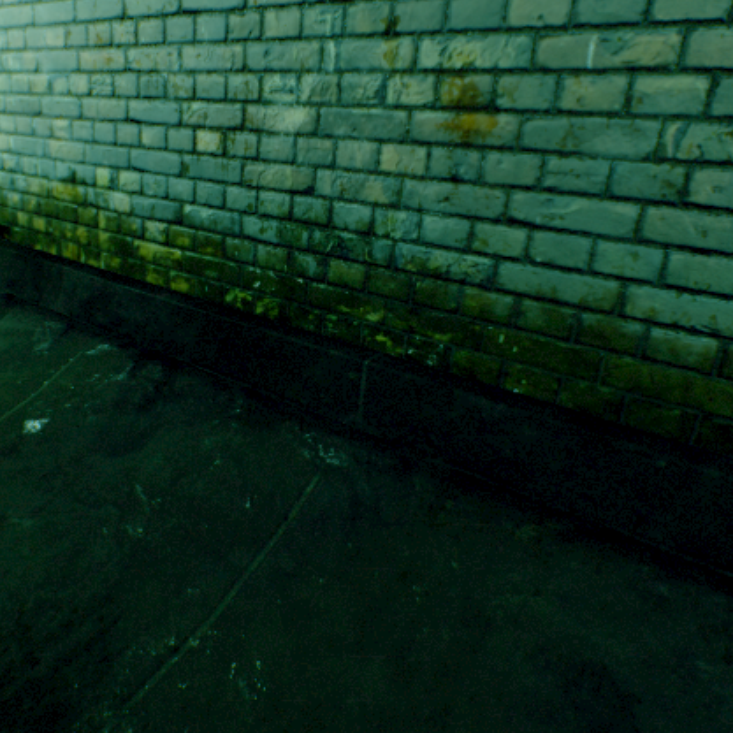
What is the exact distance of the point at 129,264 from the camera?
237cm

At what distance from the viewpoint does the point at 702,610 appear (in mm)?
1298

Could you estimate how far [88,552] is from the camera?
1562mm

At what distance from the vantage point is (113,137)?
86.8 inches

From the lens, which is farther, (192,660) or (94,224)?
(94,224)

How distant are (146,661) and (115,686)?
78mm

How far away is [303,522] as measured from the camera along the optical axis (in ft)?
5.19

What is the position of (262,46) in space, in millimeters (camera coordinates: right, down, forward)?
(-338, -1036, 1729)

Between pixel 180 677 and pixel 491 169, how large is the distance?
145 cm

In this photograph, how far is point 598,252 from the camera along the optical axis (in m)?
1.42

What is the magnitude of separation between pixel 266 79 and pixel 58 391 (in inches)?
55.1

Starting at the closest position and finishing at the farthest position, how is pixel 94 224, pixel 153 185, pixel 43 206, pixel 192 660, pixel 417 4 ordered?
pixel 192 660, pixel 417 4, pixel 153 185, pixel 94 224, pixel 43 206

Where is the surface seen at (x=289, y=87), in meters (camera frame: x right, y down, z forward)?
(-0.25, -0.89, 1.72)

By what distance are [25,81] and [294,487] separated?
7.50 feet

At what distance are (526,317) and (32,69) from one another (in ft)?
7.97

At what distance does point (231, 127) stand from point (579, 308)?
1.29 metres

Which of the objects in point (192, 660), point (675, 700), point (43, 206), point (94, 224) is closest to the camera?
point (675, 700)

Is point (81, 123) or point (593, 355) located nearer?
point (593, 355)

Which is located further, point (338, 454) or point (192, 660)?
point (338, 454)

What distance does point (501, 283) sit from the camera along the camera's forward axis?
1.57 metres

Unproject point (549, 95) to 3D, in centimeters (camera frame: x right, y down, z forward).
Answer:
(44, -66, 137)

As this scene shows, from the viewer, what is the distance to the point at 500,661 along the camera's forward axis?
4.22 feet

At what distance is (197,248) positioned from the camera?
2128mm
